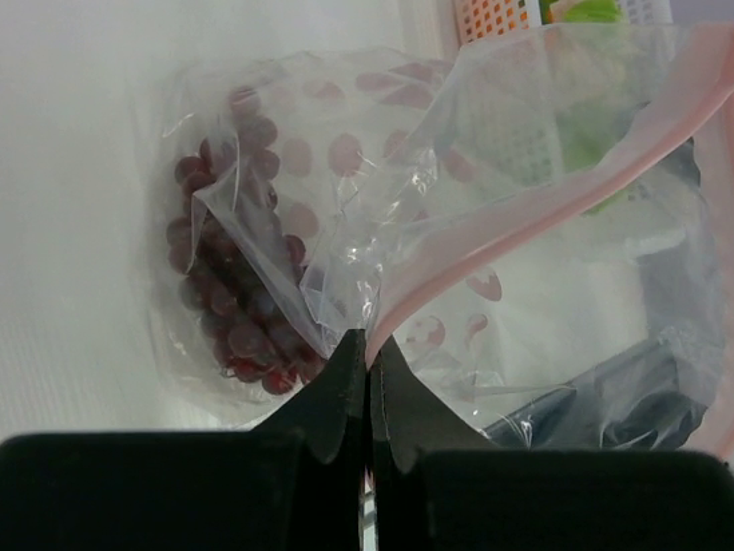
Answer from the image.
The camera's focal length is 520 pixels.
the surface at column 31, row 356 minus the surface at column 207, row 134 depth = -7 cm
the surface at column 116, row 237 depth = 29 cm
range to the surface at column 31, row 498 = 3 cm
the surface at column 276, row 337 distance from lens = 29 cm
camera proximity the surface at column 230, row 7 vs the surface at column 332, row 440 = The surface at column 332, row 440
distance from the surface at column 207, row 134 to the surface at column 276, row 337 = 14 cm
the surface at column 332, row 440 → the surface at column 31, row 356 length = 25 cm
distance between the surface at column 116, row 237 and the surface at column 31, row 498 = 29 cm
